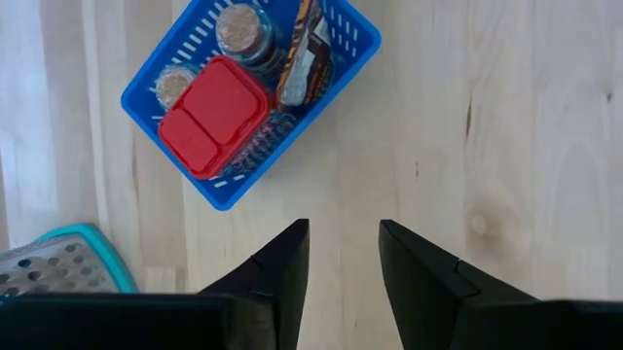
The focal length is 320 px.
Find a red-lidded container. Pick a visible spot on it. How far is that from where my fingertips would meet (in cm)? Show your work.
Where the fingertips would meet: pixel (343, 233), depth ~ 11.0 cm
Red-lidded container: pixel (213, 116), depth ~ 17.9 cm
Forward = object depth - fingertip depth = 17.9 - 11.0 = 6.9 cm
Right of the fingertips ~ -6.8 cm
Down from the fingertips ~ -5.5 cm
Total distance = sqrt(forward**2 + right**2 + down**2) = sqrt(6.9**2 + (-6.8)**2 + (-5.5)**2) = 11.1 cm
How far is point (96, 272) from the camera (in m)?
0.28
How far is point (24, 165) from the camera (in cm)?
31.7
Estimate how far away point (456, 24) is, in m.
0.23
